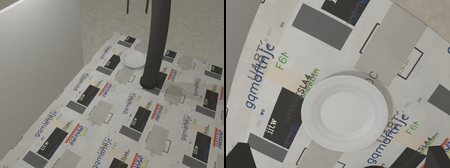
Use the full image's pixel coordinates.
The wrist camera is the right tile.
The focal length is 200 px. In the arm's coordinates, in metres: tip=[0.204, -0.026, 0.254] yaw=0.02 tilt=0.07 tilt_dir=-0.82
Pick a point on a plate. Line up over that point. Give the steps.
Plate: at (344, 113)
Going straight down, the gripper lands at: (342, 58)
Error right in the picture ≈ 0.001 m
Error up in the picture ≈ -0.100 m
Picture right, in the arm's axes = (cos(yaw), sin(yaw)) = (cos(0.02), sin(0.02)) = (1.000, 0.020)
Picture up, in the arm's axes = (-sin(yaw), cos(yaw)) = (-0.020, 1.000)
Move = error right * picture right + error up * picture up = 0.001 * (1.000, 0.020) + (-0.100) * (-0.020, 1.000) = (0.003, -0.100) m
New position = tip + move = (0.204, -0.026) + (0.003, -0.100) = (0.207, -0.126) m
Distance to move = sqrt(0.003^2 + (-0.100)^2) = 0.100 m
Lined up already (within 0.02 m)? 0.100 >= 0.02, so no
